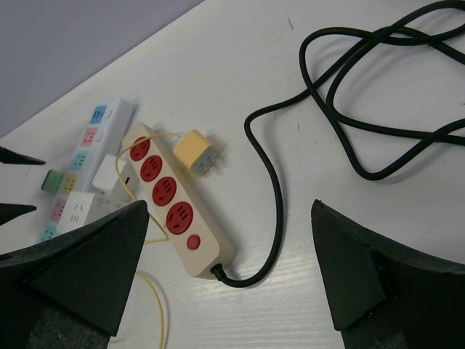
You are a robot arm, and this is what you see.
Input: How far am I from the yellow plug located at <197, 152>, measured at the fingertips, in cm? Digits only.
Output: 19.6
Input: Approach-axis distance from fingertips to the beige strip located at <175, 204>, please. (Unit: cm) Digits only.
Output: 9.7
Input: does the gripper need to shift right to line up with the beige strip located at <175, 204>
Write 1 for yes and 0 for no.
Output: 0
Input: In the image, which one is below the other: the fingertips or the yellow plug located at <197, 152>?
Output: the fingertips
